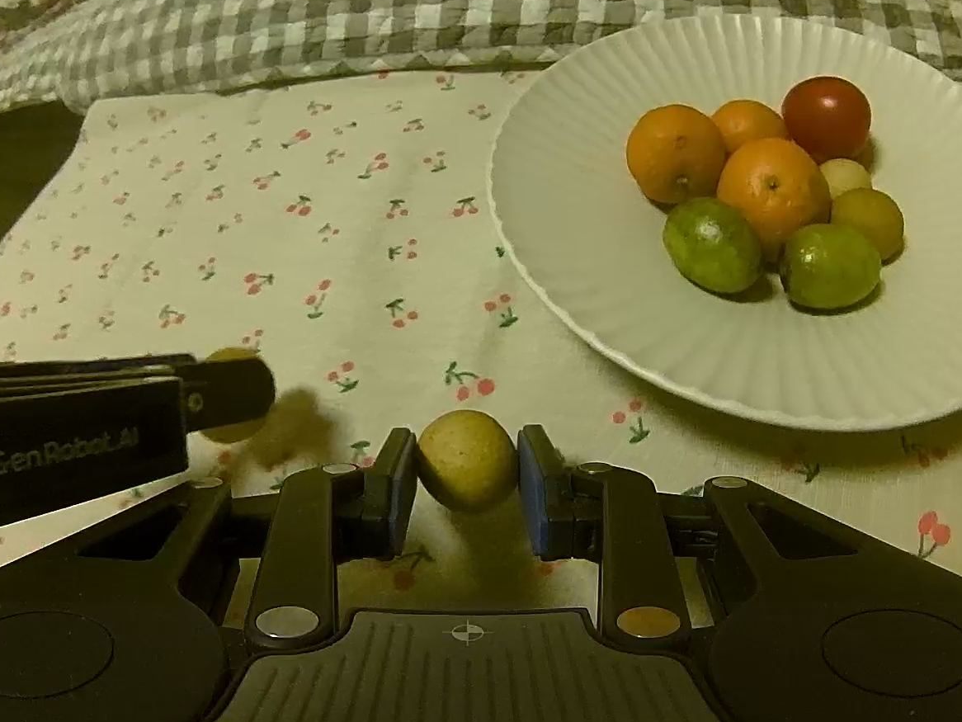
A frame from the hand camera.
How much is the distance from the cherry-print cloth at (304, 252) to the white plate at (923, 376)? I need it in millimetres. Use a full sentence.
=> Going straight from the cherry-print cloth to the white plate covers 239 millimetres.
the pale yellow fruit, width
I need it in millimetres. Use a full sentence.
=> The estimated width of the pale yellow fruit is 22 millimetres.
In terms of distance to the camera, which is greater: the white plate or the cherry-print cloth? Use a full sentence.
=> Given the white plate and the cherry-print cloth, the farther one from the lens is the cherry-print cloth.
